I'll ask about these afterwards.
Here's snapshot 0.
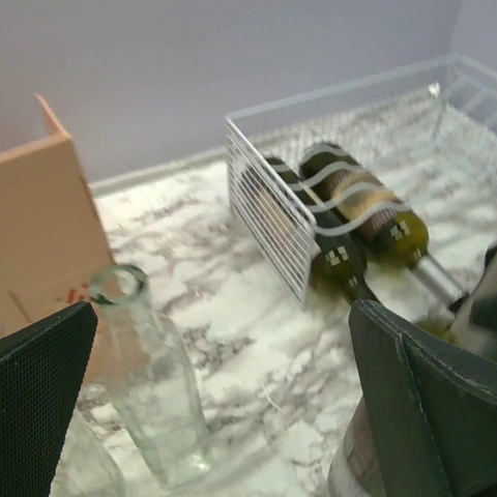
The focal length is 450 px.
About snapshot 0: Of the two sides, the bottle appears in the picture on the right.
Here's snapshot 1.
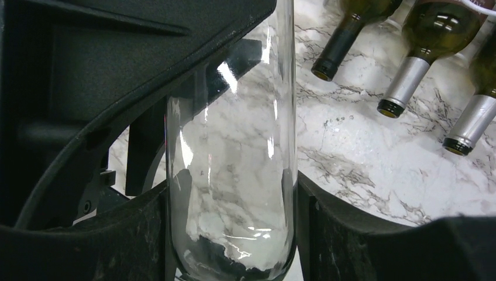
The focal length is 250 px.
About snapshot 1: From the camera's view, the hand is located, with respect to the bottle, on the left.
